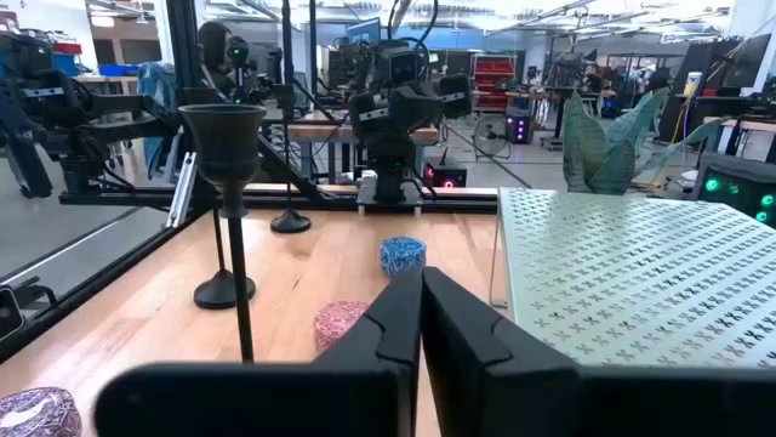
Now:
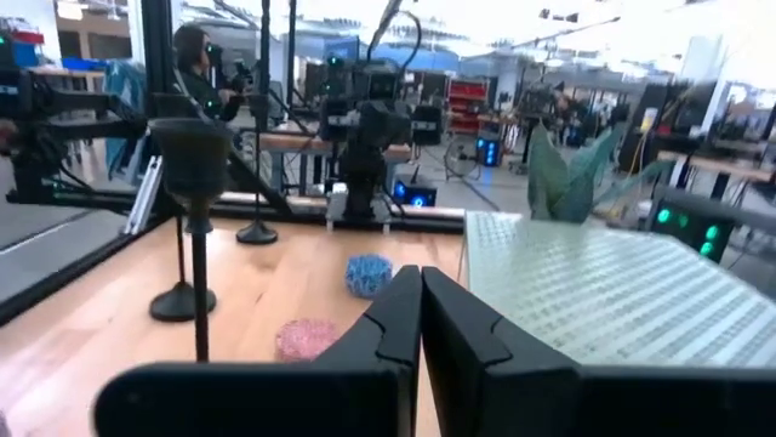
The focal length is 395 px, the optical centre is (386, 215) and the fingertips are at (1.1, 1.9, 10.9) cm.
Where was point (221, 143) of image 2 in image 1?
[250, 121]
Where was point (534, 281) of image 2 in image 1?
[574, 254]
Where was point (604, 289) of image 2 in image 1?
[650, 260]
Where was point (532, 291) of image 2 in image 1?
[573, 264]
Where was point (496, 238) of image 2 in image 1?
[531, 213]
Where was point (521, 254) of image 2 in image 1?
[559, 228]
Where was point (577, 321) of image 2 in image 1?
[622, 293]
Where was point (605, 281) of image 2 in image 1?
[652, 251]
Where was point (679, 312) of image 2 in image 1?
[733, 283]
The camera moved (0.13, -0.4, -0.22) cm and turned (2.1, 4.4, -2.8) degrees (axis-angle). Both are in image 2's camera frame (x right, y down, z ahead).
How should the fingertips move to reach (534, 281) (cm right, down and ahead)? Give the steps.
Match in image 1: (574, 254)
Lens distortion: small
Corrected for the turn = (574, 254) rotated by (-2.1, -4.4, 2.8) degrees = (536, 275)
Parallax in y = 275 - 281 = -6 px, too small to triangulate
Depth ≈ 27.4 cm
Right of the camera = (x - centre x) × depth / focal length = (534 - 386) × 27.4 / 395 = 10.3 cm
Down from the camera = (y - centre y) × depth / focal length = (281 - 215) × 27.4 / 395 = 4.6 cm
From the fingertips = (right, down, depth) - fingertips = (10.3, 4.6, 27.4) - (1.1, 1.9, 10.9) = (9.2, 2.7, 16.5) cm
If I closed now, would that point be between the fingertips? no
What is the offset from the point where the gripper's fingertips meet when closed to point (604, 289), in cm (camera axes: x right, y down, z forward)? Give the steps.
Match in image 1: (650, 260)
Lens distortion: small
Corrected for the turn = (650, 260) rotated by (-2.1, -4.4, 2.8) degrees = (607, 284)
Parallax in y = 284 - 289 = -5 px, too small to triangulate
Depth ≈ 27.3 cm
Right of the camera = (x - centre x) × depth / focal length = (604 - 386) × 27.3 / 395 = 15.1 cm
Down from the camera = (y - centre y) × depth / focal length = (289 - 215) × 27.3 / 395 = 5.1 cm
From the fingertips = (right, down, depth) - fingertips = (15.1, 5.1, 27.3) - (1.1, 1.9, 10.9) = (14.0, 3.2, 16.4) cm
If I closed now, would that point be between the fingertips? no
